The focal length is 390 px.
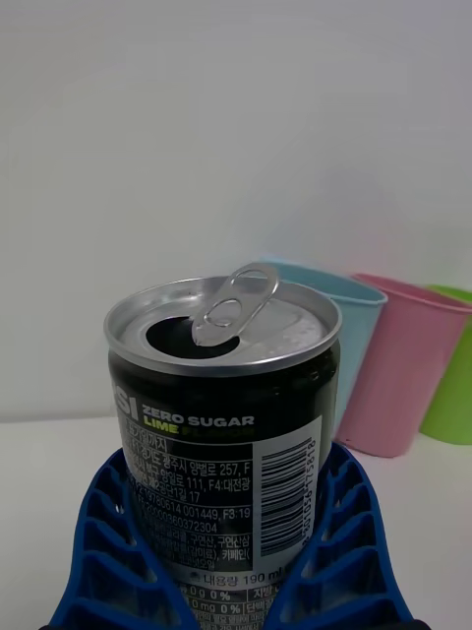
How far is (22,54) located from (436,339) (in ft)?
1.747

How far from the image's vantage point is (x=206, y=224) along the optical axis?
46.9 cm

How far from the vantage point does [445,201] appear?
2.019 ft

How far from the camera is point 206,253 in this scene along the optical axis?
0.481 m

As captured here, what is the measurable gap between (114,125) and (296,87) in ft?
0.728

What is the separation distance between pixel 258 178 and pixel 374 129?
0.612ft

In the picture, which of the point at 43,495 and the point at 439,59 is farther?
the point at 439,59

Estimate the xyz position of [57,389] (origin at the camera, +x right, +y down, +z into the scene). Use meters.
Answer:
(-0.211, 0.086, 0.459)

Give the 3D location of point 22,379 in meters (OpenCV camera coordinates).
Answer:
(-0.243, 0.071, 0.439)

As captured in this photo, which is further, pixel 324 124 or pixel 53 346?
pixel 324 124

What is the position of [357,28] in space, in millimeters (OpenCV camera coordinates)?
(150, -352, 466)

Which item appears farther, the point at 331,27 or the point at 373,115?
the point at 373,115

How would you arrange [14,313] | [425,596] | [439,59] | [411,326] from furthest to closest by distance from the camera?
[439,59] → [411,326] → [14,313] → [425,596]

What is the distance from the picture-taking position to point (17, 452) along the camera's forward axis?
40.6 cm

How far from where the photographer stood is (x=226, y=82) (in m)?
0.426

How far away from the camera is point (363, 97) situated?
19.66 inches

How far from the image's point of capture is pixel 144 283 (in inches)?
18.13

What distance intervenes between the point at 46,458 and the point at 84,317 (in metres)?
0.156

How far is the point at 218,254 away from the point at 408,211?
31.7cm

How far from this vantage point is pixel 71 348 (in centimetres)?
45.0

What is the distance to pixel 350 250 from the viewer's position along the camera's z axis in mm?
570

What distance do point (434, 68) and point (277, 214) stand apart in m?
0.304

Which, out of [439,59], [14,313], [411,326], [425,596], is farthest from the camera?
[439,59]
